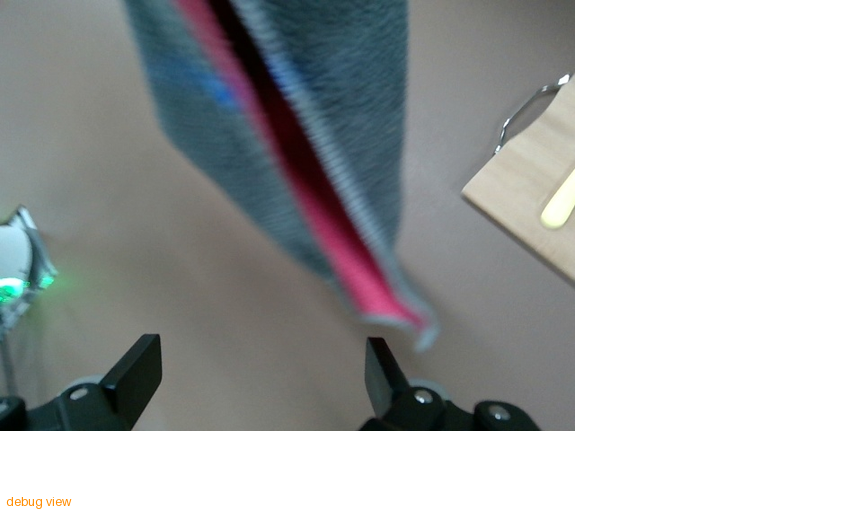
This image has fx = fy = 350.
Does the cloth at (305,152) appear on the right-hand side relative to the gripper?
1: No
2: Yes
2
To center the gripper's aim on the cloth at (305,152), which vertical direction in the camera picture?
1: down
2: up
2
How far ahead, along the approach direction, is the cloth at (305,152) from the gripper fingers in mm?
10 millimetres.
